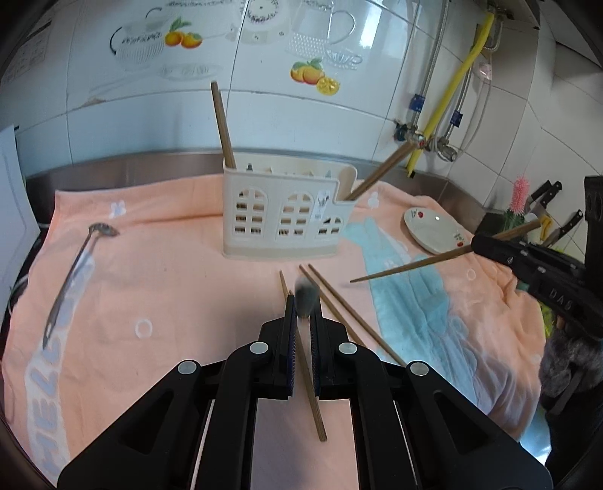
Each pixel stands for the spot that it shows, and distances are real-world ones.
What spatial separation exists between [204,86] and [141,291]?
330 millimetres

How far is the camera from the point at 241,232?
1.033ft

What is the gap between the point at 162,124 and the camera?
0.31 m

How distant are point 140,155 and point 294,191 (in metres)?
0.29

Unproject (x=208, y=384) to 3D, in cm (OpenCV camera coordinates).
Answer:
(-3.1, 4.6, 6.0)

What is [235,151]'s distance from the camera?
385mm

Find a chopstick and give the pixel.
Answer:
[300, 349]

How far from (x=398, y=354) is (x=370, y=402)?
0.27 metres

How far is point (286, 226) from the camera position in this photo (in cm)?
32.2

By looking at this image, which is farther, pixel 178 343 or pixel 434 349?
pixel 434 349

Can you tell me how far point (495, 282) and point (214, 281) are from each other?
0.61m

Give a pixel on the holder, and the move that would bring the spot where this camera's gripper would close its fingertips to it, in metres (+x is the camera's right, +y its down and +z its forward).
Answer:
(286, 218), offset (-0.023, -0.068, 0.183)

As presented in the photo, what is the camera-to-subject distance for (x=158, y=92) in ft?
0.87

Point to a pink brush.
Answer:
(520, 192)

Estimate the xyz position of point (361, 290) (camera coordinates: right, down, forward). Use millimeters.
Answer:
(89, 73, 347)

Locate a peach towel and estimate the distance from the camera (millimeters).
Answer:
[169, 271], 288 millimeters

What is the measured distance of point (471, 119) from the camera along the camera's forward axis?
489mm

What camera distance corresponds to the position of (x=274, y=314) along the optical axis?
0.28 metres

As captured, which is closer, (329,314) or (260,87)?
(329,314)

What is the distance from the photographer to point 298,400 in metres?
0.20

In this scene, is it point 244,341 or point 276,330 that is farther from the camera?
point 244,341
